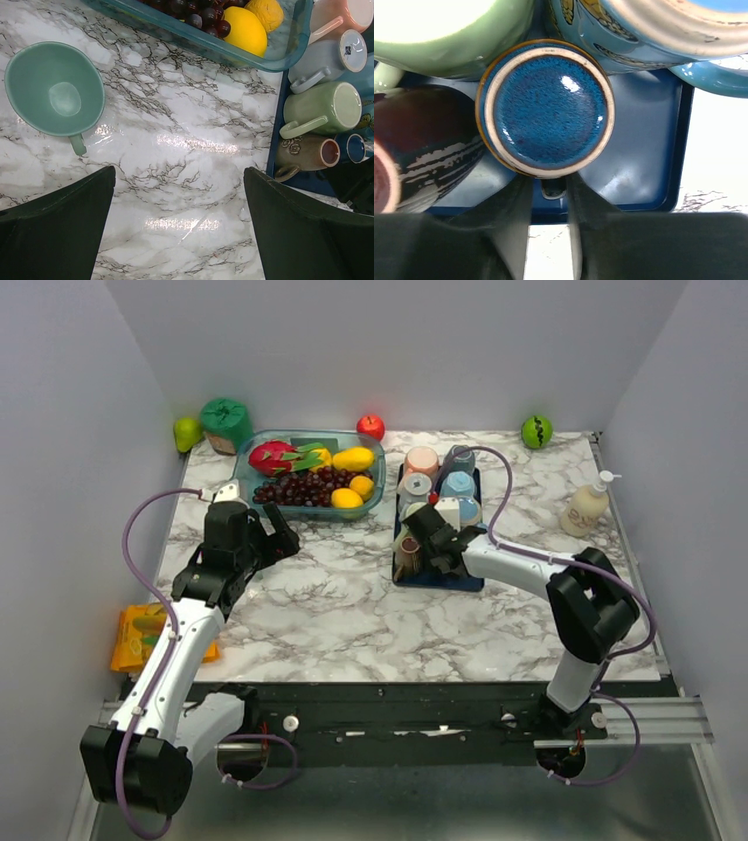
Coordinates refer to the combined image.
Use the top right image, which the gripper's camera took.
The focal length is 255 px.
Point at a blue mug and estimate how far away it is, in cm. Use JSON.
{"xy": [545, 108], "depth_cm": 9.7}
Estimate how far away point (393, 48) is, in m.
0.080
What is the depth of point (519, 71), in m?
0.094
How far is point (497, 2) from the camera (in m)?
0.081
